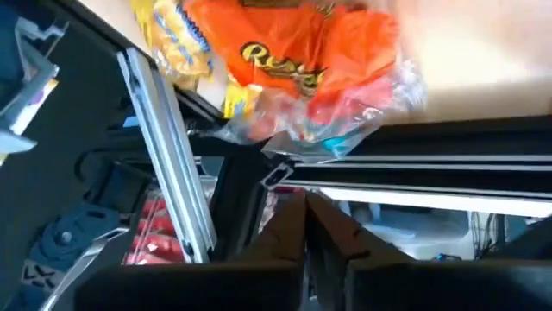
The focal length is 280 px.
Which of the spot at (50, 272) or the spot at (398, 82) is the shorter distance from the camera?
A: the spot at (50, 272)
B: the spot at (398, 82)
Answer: B: the spot at (398, 82)
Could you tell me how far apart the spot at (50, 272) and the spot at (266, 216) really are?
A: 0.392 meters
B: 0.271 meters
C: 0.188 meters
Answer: B: 0.271 meters
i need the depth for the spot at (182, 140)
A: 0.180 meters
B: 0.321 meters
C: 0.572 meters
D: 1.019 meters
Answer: A: 0.180 meters
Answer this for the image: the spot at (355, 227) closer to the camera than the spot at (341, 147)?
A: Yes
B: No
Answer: A: Yes
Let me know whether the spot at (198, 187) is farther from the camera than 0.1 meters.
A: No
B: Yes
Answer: B: Yes
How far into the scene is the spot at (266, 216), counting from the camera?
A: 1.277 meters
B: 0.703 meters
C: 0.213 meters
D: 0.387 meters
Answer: C: 0.213 meters
